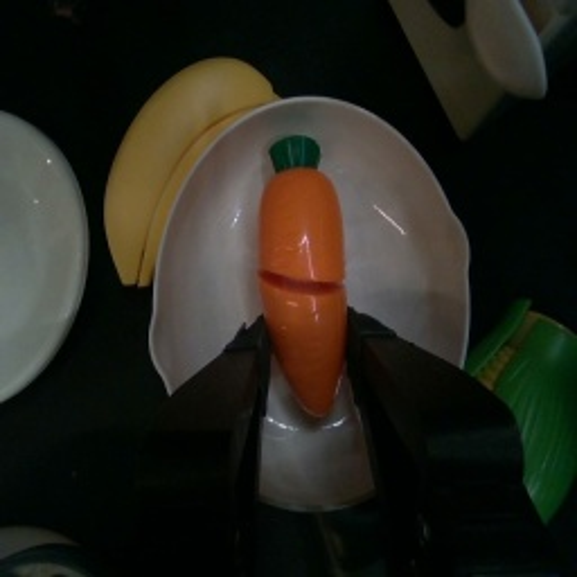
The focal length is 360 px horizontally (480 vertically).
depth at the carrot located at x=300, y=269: 12.6 cm.
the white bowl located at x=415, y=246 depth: 14.9 cm.
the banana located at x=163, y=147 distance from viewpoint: 14.3 cm.
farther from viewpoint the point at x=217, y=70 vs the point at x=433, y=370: The point at x=217, y=70.
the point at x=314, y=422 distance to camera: 14.5 cm.
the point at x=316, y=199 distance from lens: 13.4 cm.
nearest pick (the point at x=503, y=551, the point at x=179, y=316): The point at x=503, y=551.
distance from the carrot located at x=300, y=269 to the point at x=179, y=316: 5.1 cm.
